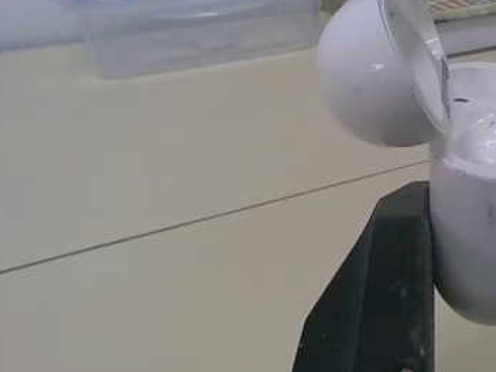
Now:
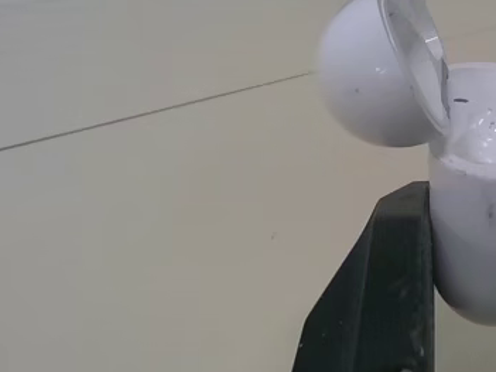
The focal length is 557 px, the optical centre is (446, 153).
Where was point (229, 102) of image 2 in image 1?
[344, 185]
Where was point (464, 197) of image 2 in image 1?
moved
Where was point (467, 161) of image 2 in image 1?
moved
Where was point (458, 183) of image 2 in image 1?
moved
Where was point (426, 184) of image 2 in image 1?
on the gripper
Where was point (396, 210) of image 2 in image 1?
on the gripper
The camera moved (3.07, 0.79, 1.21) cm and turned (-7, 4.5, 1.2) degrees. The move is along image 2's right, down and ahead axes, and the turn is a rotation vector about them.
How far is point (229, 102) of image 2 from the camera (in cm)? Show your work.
In image 1: (344, 185)
Lens distortion: small
Without the rotation = (344, 185) rotated by (7, -4.5, -1.2) degrees = (298, 119)
Disparity in x = 298 − 229 = 69 px
Pixels from centre = 298 − 446 = -148 px
Depth = (focal length × move right − pixels from centre × move ahead) / disparity = (557 × 3.07 − (-148) × 1.21) / 69 = (1709.99 − (-179.08)) / 69 = 1889.07 / 69 = 27.4 cm
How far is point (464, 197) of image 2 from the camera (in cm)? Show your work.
In image 1: it moved, so can't triangulate
Depth by eye ≈ 7.4 cm
